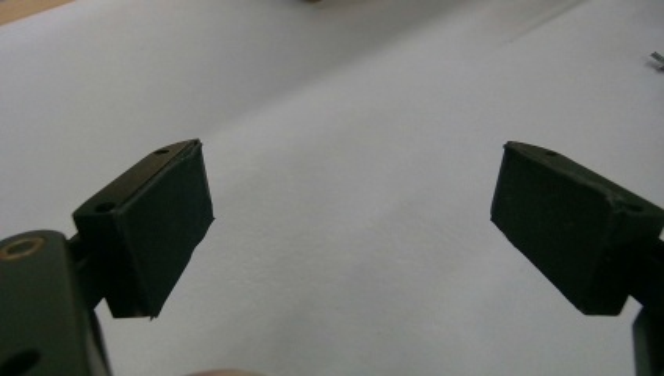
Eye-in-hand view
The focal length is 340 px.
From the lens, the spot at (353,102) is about 22 cm away.
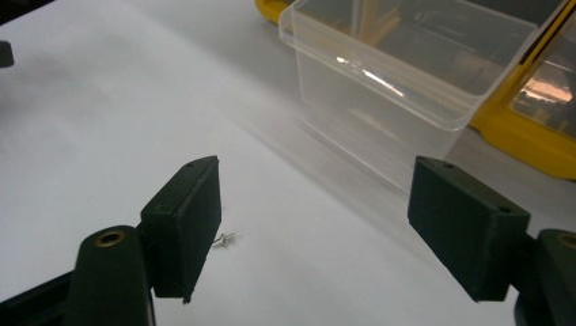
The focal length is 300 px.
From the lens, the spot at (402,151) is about 22 cm away.
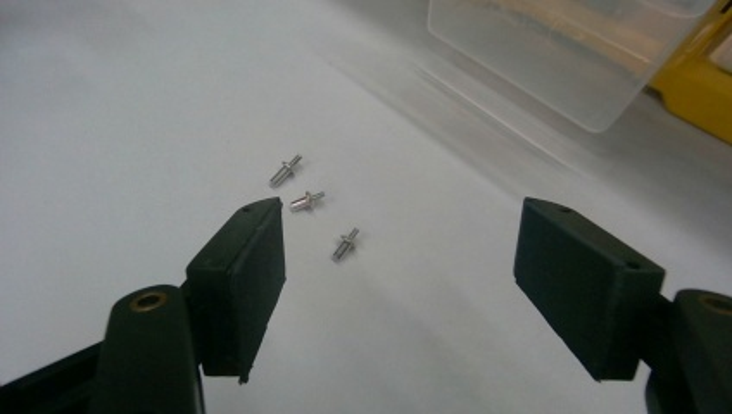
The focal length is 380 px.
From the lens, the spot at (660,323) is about 7 cm away.
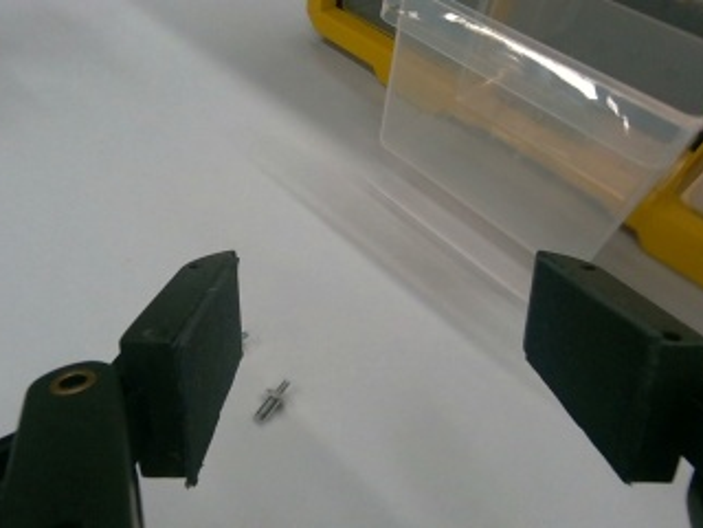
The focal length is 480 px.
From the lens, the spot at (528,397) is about 19 cm away.
